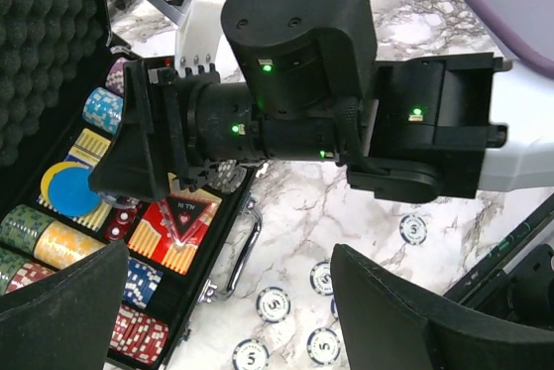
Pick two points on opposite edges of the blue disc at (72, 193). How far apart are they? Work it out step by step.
True size ≈ 4.8 cm
Opposite edges: (63, 169), (80, 215)
Apparent size = √((80 - 63)² + (215 - 169)²) = 49 px
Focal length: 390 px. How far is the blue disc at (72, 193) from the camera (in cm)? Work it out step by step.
Distance = focal length · true size / apparent size = 390 · 4.8 / 49 = 38.2 cm
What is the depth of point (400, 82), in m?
0.232
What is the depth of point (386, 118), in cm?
23.0
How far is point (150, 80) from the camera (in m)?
0.259
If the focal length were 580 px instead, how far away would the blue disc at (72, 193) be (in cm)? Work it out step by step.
Distance = focal length · true size / apparent size = 580 · 4.8 / 49 = 56.8 cm
